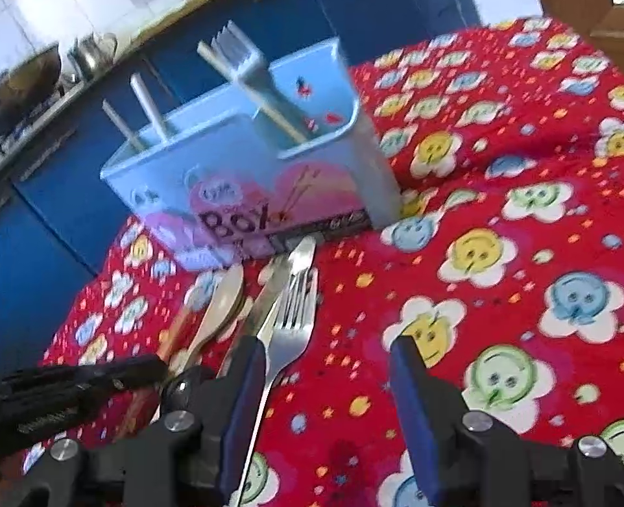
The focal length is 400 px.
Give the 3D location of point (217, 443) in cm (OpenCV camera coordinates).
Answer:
(-2.0, 3.9, 7.4)

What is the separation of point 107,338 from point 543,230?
0.341 meters

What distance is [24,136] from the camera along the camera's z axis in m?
0.605

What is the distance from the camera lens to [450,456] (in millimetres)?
70

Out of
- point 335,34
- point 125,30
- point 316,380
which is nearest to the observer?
point 316,380

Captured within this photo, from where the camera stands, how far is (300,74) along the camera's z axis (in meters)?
0.240

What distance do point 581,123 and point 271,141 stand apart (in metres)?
0.207

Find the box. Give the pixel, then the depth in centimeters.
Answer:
(246,165), 22.6 centimeters

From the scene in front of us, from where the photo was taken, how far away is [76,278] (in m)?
0.747

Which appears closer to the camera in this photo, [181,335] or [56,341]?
[181,335]

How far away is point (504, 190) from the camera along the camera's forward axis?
0.207 m

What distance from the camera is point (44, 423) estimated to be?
138 mm

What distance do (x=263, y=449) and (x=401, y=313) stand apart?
0.093m

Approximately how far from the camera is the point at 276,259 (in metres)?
0.274

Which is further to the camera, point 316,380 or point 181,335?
point 181,335

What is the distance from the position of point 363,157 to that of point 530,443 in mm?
182

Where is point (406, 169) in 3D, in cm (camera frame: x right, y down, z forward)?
(6.8, -6.1, 27.9)

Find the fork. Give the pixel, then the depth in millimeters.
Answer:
(288, 333), 215 millimeters

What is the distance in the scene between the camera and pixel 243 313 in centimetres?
24.9
